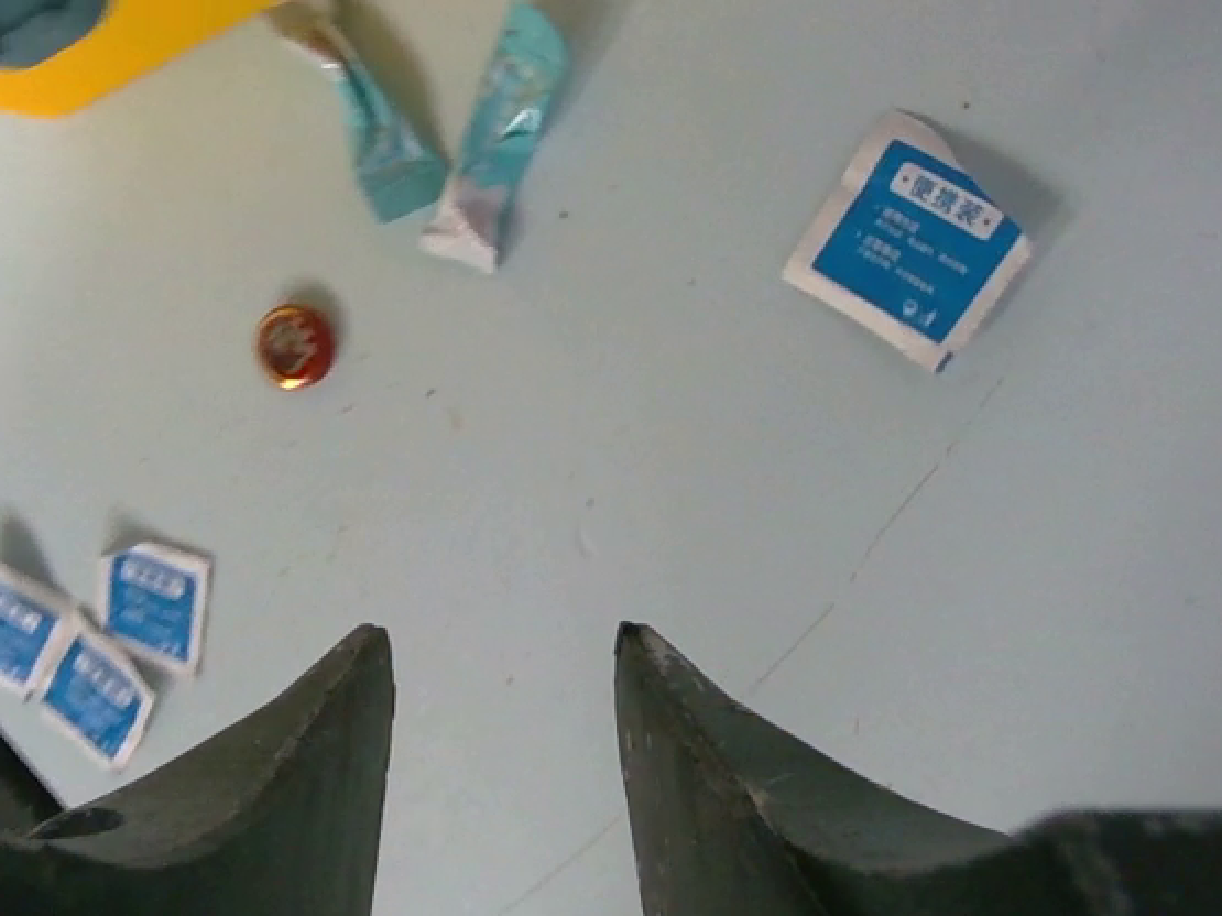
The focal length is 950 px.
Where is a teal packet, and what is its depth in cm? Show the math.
Pixel: (527, 67)
Edge pixels: (469, 125), (535, 149)
Size in pixels = sqrt((535 - 469)**2 + (149 - 125)**2) = 70 px
True size ~ 2.0 cm
Distance = focal length * true size / size in pixels = 950 * 2.0 / 70 = 27.1 cm
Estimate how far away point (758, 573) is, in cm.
26.8
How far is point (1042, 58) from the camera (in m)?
0.219
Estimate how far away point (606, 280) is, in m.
0.267
